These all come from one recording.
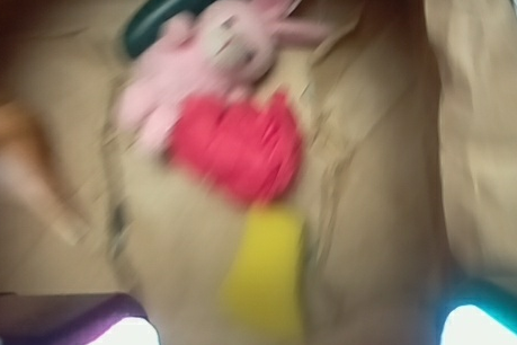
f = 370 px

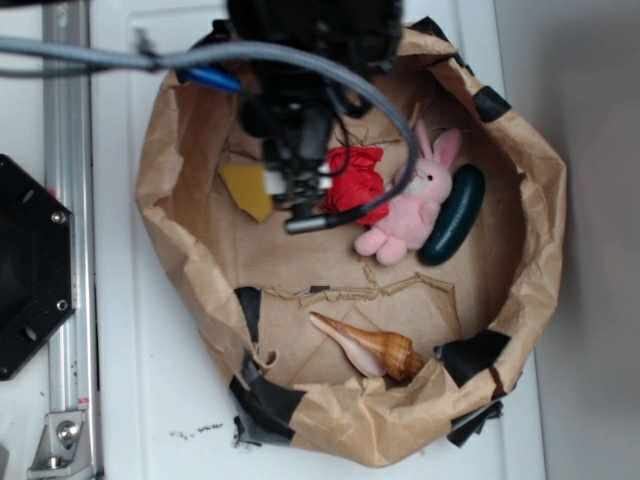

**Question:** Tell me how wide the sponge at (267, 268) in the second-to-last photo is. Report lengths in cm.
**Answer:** 3cm.

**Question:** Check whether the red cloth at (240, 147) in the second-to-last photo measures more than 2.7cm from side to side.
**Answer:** Yes.

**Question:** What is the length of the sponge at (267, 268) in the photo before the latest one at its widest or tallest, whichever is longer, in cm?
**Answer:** 6cm.

